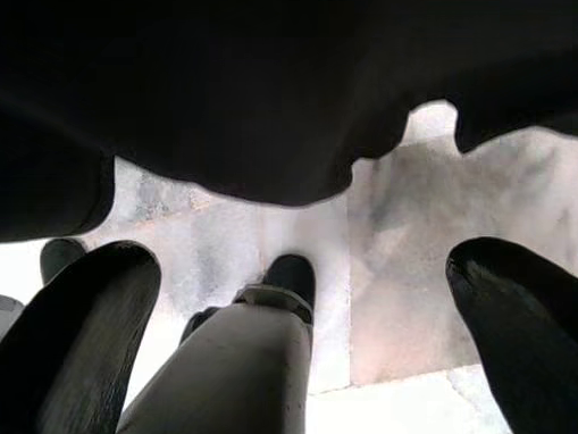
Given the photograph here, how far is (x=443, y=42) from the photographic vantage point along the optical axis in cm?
11.5

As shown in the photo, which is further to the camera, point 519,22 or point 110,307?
point 519,22

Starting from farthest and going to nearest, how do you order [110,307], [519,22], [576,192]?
1. [576,192]
2. [519,22]
3. [110,307]

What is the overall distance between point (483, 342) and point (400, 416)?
1.961ft

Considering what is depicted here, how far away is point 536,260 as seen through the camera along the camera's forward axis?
0.089 m

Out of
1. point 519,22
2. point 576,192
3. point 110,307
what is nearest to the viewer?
point 110,307

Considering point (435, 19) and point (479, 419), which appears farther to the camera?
point (479, 419)

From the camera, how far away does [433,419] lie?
2.022 feet

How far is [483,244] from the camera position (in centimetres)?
9.9

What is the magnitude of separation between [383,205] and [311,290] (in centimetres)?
15.0

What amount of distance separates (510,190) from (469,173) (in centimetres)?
5.7

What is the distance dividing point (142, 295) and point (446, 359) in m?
0.592

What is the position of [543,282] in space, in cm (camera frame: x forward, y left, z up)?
(8.1, -4.5, -1.2)

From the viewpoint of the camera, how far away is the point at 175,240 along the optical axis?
62.6 cm

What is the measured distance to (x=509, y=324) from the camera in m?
0.081

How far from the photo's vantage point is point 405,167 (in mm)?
594

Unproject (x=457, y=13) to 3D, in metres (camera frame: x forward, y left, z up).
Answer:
(0.105, -0.038, 0.046)

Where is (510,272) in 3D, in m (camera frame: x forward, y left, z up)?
(0.087, -0.042, -0.010)

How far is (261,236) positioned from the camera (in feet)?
2.019

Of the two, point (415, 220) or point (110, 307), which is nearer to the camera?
point (110, 307)

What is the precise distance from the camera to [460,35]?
111mm

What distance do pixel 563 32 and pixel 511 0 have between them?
1.5cm

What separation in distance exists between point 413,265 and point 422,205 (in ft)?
0.262
